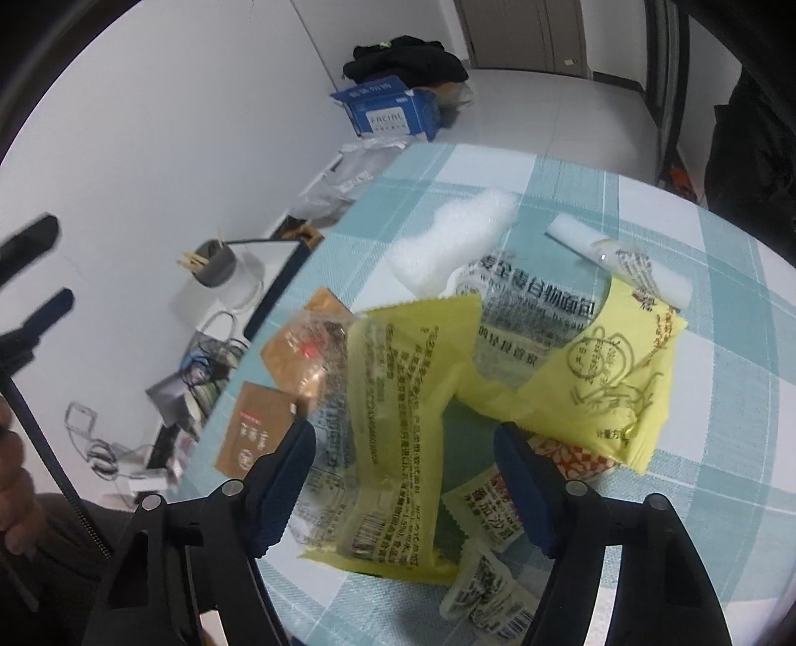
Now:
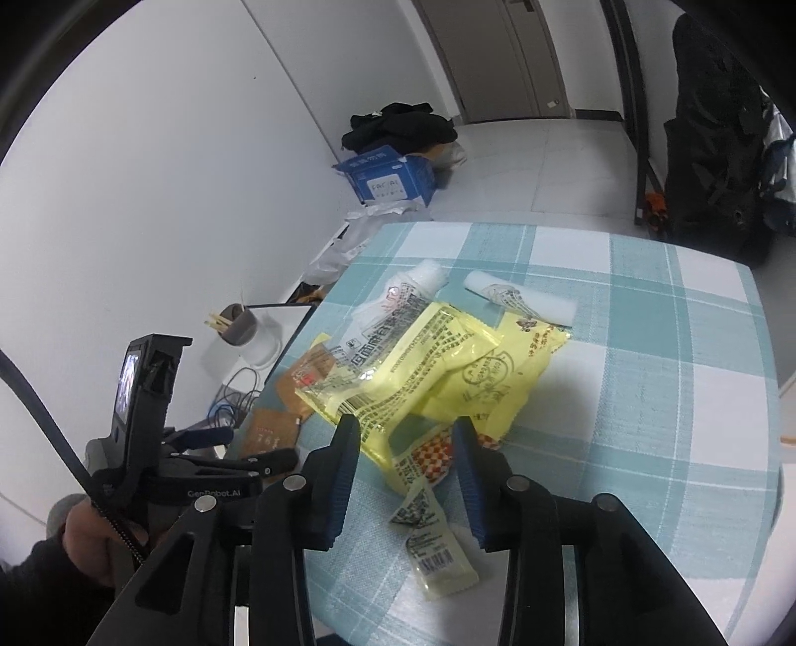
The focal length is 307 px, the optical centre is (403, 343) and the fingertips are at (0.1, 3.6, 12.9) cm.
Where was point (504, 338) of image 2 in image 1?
[617, 315]
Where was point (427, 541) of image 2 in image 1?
[495, 608]
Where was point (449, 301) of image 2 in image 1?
[524, 248]
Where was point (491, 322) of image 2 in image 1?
[591, 288]
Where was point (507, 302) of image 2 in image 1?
[626, 267]
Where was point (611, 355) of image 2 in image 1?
[718, 354]
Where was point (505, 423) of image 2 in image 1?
[650, 449]
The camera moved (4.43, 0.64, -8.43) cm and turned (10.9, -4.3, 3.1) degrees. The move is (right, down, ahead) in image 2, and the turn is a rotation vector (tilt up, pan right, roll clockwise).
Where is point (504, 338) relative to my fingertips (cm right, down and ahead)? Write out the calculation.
In image 1: (617, 315)
Lens distortion: too large to triangulate
Estimated depth ≈ 19.9 cm
Right of the camera ≈ 6.8 cm
Down from the camera ≈ -0.3 cm
Offset = (right, down, depth) - fingertips = (6.8, -0.3, 19.9) - (0.1, 3.6, 12.9) = (6.7, -3.9, 7.0) cm
If I closed now, would that point be between the fingertips? no
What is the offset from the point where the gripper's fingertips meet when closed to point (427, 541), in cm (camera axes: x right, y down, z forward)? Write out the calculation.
In image 1: (495, 608)
Lens distortion: too large to triangulate
Estimated depth ≈ 14.9 cm
Right of the camera ≈ 1.3 cm
Down from the camera ≈ 11.3 cm
Offset = (right, down, depth) - fingertips = (1.3, 11.3, 14.9) - (0.1, 3.6, 12.9) = (1.2, 7.7, 2.0) cm
If I closed now, would that point be between the fingertips? no
